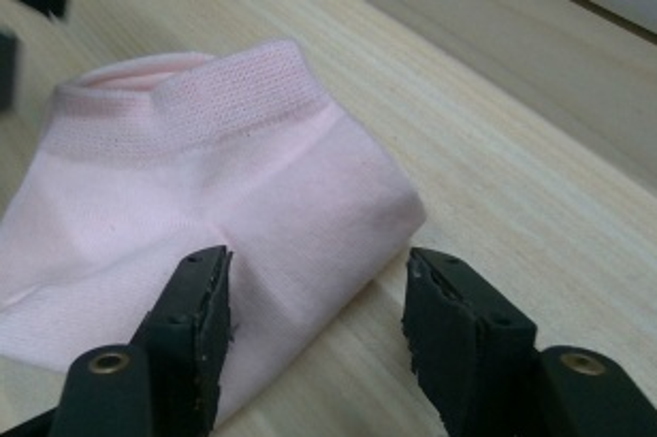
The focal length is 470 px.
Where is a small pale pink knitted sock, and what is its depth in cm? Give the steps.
Pixel: (201, 152)
Opposite edges: (38, 152), (356, 287)
Size in the image = √((356 - 38)² + (287 - 152)²) = 345 px
Real size ≈ 8.3 cm
Depth = focal length · real size / size in the image = 470 · 8.3 / 345 = 11.3 cm
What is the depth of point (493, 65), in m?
0.14
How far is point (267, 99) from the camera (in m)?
0.10
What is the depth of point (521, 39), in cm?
14.3
